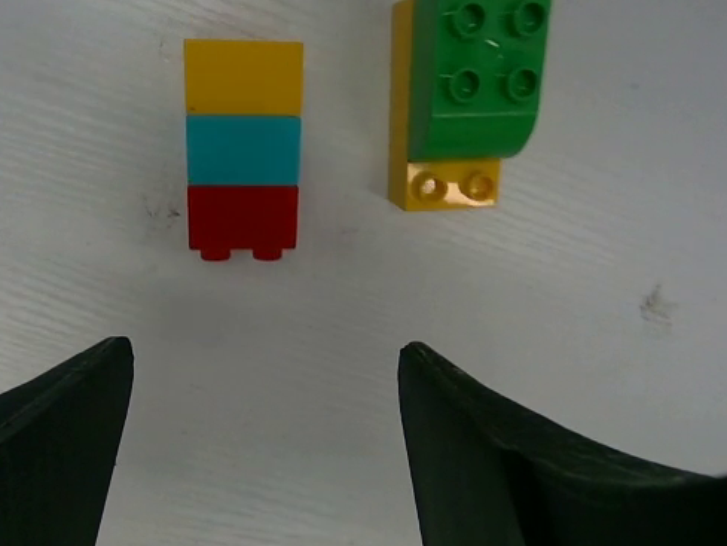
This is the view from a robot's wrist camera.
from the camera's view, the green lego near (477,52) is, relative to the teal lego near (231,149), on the right.
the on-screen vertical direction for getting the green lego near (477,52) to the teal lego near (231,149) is down
